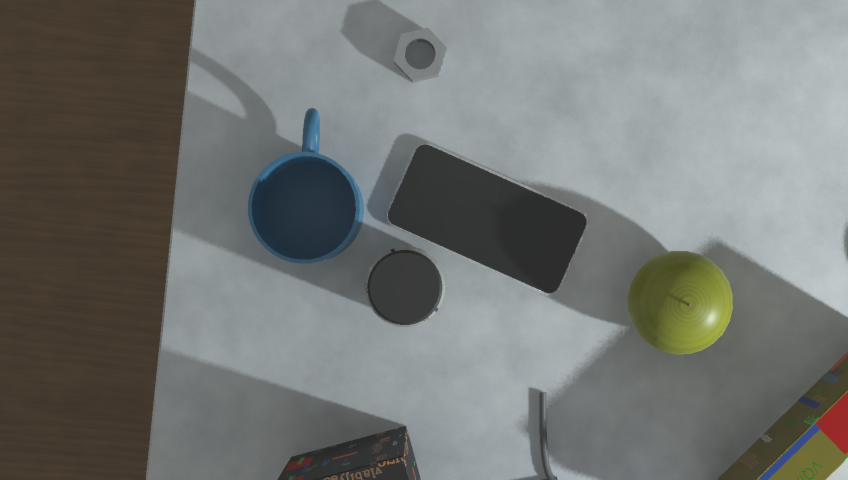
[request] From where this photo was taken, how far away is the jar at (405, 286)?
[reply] 1.10 m
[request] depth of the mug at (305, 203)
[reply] 1.23 m
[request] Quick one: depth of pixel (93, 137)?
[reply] 2.10 m
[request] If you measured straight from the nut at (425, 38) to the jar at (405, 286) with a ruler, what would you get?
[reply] 0.23 m
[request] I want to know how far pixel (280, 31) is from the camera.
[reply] 1.23 m
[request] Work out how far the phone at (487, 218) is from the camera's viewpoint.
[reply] 1.22 m
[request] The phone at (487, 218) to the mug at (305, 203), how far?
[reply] 0.15 m
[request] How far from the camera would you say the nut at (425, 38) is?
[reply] 1.21 m
